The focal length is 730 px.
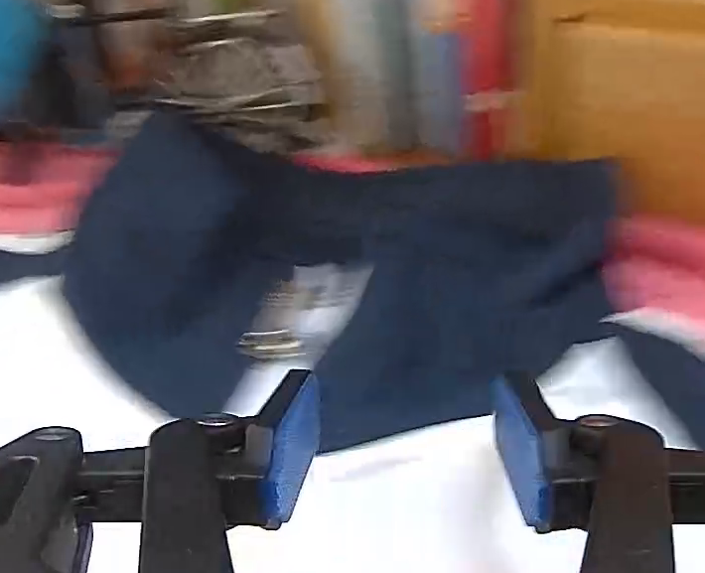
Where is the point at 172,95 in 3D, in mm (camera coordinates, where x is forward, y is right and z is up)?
(304, -77, 79)

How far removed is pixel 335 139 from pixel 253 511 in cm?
23.4

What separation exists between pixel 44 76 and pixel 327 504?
0.254m

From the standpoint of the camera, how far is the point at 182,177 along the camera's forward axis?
0.221 metres

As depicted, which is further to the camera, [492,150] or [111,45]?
[111,45]

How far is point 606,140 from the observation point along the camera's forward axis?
23.4 centimetres

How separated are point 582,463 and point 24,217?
0.819ft

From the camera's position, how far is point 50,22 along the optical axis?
308 millimetres

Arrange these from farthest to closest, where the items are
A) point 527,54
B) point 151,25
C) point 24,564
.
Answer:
point 151,25 → point 527,54 → point 24,564

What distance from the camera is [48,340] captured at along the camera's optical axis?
205 mm

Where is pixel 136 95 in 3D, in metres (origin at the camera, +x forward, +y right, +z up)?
(0.313, -0.096, 0.082)

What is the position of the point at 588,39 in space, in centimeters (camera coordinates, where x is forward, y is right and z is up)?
(21.7, 7.4, 7.7)

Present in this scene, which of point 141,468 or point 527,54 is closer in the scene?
point 141,468

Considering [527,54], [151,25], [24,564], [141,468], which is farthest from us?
[151,25]

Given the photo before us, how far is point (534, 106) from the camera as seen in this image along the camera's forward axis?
0.245 meters

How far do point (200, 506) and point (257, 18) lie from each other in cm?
24.5

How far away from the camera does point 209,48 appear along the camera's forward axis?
295mm

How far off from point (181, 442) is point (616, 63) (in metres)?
0.185

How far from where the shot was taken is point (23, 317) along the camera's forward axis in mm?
210

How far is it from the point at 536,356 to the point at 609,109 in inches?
3.67

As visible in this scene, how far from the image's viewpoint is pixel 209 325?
21.0 cm

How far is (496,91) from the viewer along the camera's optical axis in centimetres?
25.7

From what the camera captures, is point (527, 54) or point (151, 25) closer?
point (527, 54)
